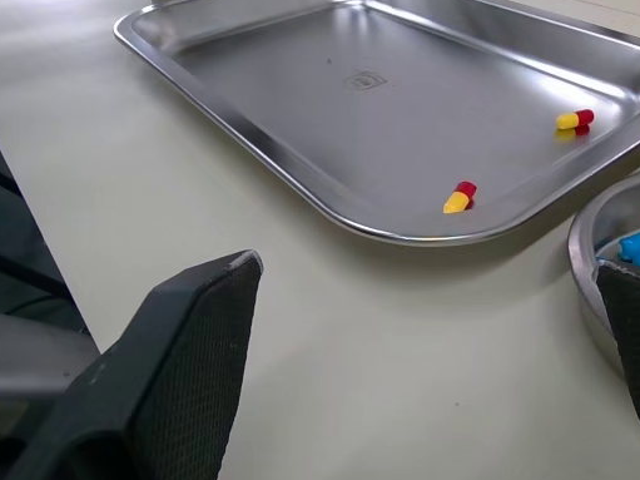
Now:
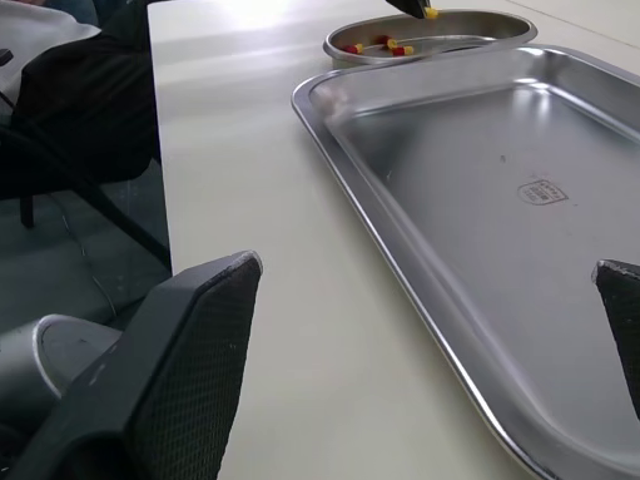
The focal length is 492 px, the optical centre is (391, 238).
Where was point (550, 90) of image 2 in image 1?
[364, 5]
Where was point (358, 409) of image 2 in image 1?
hidden
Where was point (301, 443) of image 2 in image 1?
hidden
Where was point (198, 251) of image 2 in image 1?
[52, 177]
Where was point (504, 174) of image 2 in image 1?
[332, 73]
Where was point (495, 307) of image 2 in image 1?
[336, 163]
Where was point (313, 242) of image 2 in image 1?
[167, 150]
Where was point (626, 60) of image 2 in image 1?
out of view
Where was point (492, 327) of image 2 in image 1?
[335, 175]
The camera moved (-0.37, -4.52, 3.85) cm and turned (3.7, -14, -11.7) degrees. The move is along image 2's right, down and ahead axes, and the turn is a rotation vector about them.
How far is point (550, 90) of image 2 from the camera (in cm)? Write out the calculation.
Match in image 1: (364, 5)
Lens distortion: small
Corrected for the turn = (364, 5) rotated by (-3.7, 14, 11.7) degrees = (529, 49)
Disparity in y = 49 − 90 = -41 px
Pixels from centre = 49 − 238 = -189 px
Depth = (focal length × move down − pixels from centre × move ahead) / disparity = (492 × (-4.52) − (-189) × 3.85) / (-41) = (-2223.84 − (-727.65)) / (-41) = -1496.19 / (-41) = 36.5 cm
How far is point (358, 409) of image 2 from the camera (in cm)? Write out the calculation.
Match in image 1: hidden, so can't triangulate
Estimated depth ≈ 15.9 cm
